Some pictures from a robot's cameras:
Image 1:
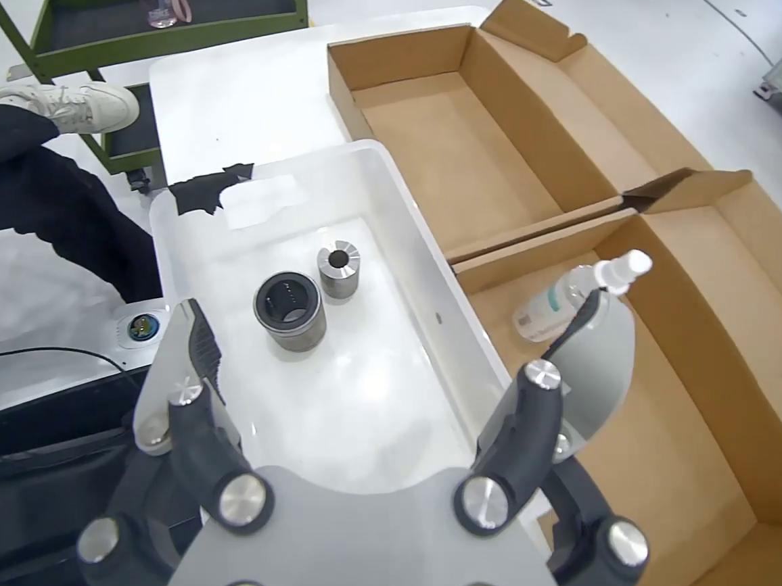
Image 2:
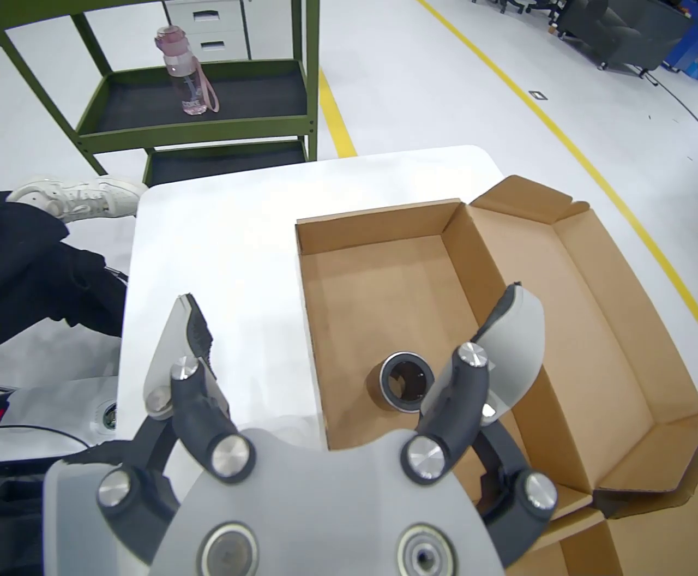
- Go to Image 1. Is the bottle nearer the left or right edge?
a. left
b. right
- b
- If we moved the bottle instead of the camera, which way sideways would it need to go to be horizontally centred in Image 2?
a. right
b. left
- a
